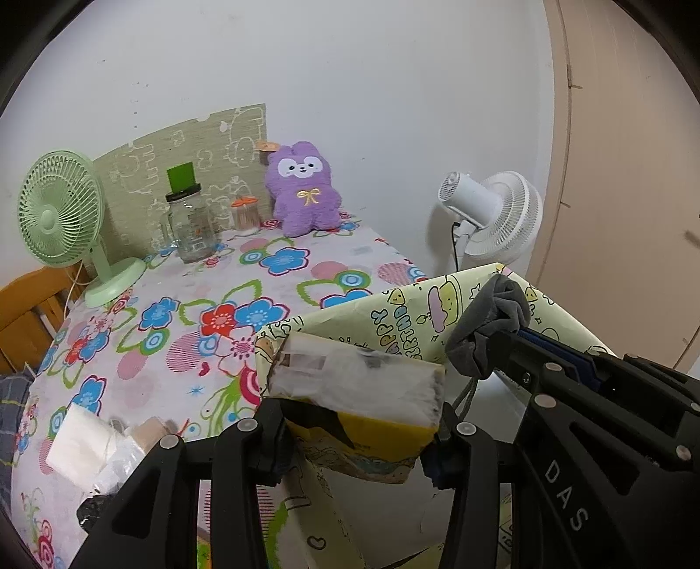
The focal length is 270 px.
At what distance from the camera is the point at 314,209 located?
0.486 m

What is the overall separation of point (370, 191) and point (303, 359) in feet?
2.200

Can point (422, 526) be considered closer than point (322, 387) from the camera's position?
No

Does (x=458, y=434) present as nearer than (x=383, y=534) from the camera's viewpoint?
Yes

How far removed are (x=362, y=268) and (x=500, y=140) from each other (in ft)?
2.495

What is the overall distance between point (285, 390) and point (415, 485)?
14.6cm

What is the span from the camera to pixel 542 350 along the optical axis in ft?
0.302

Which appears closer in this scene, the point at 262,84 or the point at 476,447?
the point at 476,447

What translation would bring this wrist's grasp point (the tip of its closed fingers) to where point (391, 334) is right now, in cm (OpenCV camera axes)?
(2.6, -1.6, 4.8)

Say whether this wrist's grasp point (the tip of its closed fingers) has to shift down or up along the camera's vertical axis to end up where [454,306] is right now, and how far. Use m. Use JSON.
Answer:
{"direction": "up", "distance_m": 0.034}

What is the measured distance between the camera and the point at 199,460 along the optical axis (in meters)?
0.063

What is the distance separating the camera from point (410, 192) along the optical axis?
705 mm

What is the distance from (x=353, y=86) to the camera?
0.482 metres

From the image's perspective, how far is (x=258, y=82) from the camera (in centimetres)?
40.7

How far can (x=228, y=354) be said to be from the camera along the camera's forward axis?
26.6 centimetres

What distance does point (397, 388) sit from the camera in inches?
2.72

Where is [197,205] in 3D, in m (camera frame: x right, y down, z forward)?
(-0.283, -0.183, 0.409)

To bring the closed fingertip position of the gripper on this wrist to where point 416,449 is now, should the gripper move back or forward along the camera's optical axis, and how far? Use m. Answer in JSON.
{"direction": "back", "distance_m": 0.061}

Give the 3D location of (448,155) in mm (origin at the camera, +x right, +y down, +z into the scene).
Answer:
(282, -444, 671)

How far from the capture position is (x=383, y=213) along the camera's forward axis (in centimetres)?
71.4

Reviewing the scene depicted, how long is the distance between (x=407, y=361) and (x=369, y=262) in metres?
0.340

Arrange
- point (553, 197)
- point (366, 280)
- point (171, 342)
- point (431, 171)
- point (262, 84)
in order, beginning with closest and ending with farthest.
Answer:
point (171, 342) → point (366, 280) → point (262, 84) → point (431, 171) → point (553, 197)

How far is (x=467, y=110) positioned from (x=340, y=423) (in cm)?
88.4

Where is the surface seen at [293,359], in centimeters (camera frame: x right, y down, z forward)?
(-1.7, 1.5, 7.5)

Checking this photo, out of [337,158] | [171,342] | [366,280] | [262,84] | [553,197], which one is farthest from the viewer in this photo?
[553,197]

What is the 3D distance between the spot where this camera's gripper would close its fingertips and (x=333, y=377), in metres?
0.061

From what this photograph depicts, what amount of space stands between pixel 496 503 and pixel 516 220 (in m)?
0.654
